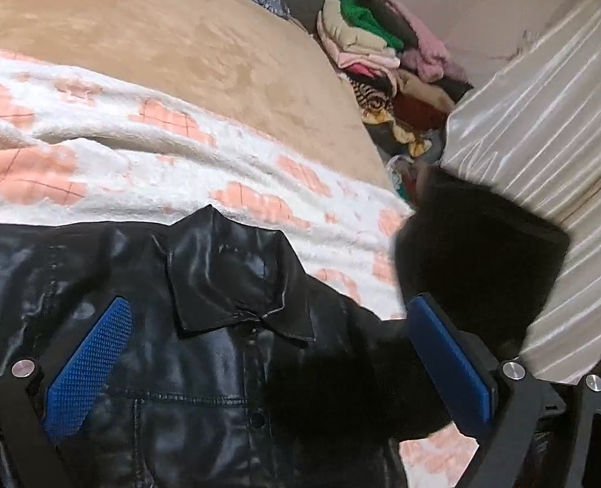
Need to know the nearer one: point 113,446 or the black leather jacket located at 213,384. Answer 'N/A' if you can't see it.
point 113,446

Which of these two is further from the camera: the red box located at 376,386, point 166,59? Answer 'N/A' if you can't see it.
N/A

